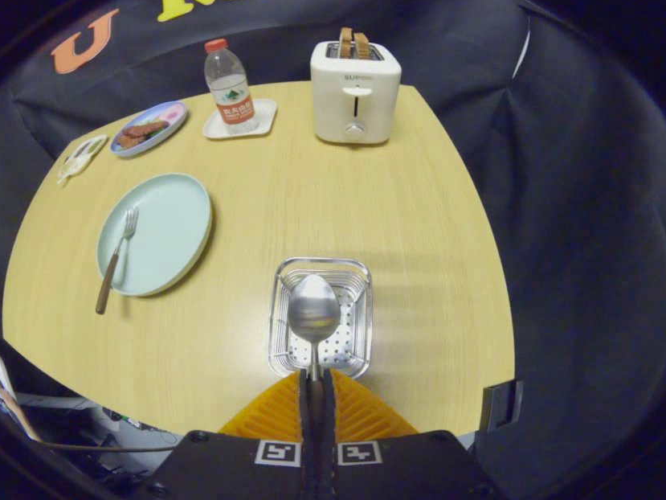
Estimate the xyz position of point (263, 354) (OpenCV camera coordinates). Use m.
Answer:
(-0.074, 0.127, 0.249)

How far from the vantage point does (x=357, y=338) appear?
10.12 inches

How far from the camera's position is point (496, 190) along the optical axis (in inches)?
31.40

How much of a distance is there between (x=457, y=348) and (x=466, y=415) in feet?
0.329

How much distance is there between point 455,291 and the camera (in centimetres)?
28.9

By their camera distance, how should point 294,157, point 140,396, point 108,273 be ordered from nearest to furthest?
point 140,396, point 108,273, point 294,157

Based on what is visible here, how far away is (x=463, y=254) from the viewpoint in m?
0.315

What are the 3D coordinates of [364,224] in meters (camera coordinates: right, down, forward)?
(0.041, -0.038, 0.334)

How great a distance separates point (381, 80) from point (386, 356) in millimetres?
385

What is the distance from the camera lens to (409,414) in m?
0.212

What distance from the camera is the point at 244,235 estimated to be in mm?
323

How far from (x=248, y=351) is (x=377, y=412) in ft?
0.663

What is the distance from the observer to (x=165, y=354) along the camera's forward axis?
238mm

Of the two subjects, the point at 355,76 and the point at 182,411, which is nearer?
the point at 182,411

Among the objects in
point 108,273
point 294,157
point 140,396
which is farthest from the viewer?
point 294,157

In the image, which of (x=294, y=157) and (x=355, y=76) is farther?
(x=294, y=157)

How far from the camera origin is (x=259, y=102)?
46.3cm

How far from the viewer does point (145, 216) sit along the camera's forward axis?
328mm

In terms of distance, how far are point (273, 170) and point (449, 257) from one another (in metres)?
0.293

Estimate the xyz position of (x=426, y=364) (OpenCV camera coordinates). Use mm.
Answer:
(103, 141, 243)

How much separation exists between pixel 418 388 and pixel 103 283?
411mm

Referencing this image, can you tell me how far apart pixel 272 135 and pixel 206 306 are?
13.66 inches

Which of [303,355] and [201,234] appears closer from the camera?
[303,355]
